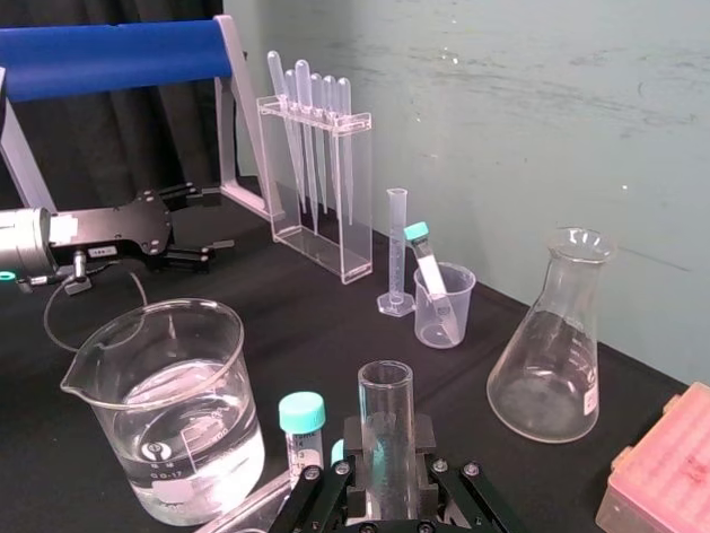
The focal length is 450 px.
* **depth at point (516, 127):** 70.4 cm
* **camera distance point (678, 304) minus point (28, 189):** 11.8 cm
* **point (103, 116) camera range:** 99.1 cm
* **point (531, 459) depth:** 32.1 cm
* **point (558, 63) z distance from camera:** 62.0 cm
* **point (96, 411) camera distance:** 23.3 cm
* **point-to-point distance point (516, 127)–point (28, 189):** 66.2 cm
